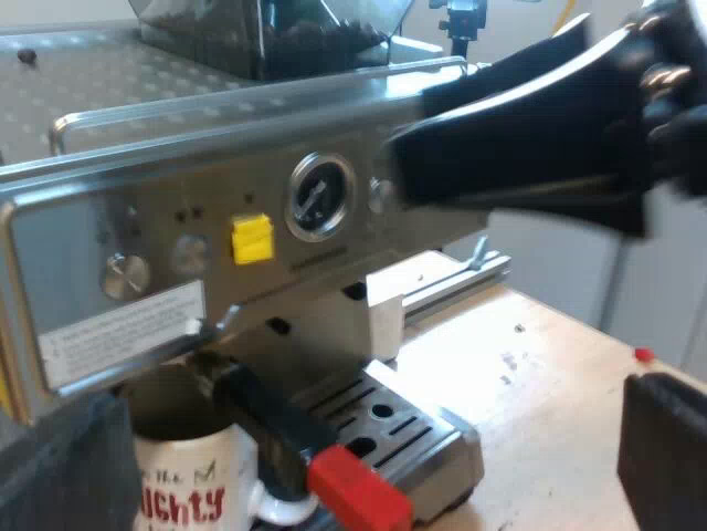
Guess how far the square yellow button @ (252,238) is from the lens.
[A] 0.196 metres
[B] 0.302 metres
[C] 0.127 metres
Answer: B
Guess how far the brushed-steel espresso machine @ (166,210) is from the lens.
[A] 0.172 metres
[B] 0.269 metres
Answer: B
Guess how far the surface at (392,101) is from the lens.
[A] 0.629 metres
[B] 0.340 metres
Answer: B
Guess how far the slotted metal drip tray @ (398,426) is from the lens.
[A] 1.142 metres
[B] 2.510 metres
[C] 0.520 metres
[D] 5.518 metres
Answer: C
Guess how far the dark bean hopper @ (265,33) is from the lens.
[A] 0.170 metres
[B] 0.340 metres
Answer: B
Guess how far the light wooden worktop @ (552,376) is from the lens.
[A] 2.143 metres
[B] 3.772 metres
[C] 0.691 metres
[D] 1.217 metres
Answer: C
